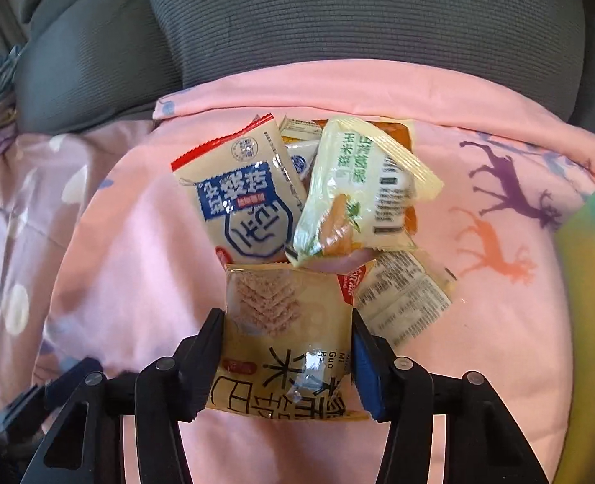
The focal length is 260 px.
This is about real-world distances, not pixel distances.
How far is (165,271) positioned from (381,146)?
6.56 inches

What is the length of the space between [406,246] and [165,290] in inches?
6.39

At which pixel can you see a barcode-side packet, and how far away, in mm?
(403, 300), 131 mm

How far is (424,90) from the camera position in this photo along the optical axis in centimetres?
22.2

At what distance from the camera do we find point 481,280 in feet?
0.461

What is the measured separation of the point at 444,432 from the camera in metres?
0.099

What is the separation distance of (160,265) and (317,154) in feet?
0.454

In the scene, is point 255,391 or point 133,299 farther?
point 133,299

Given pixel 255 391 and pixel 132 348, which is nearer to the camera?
pixel 255 391

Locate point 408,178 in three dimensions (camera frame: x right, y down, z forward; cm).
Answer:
(5.4, -3.1, 11.5)

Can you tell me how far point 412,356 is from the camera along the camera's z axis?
12.7 cm

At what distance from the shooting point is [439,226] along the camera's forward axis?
16.6 centimetres

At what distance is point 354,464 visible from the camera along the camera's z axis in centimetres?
10.0

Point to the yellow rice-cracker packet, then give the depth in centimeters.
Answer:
(282, 330), 10.3 centimeters

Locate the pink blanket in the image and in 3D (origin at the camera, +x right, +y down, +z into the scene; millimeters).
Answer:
(128, 253), at (-149, 10, 193)

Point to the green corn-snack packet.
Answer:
[353,195]

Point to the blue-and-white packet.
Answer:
(244,203)

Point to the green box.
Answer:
[592,295]

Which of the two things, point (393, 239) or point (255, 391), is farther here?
point (393, 239)

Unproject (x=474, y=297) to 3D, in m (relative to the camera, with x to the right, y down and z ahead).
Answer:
(0.116, 0.035, 0.136)

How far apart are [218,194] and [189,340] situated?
0.294ft

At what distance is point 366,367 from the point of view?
8.1 centimetres

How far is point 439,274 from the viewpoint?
0.136 meters
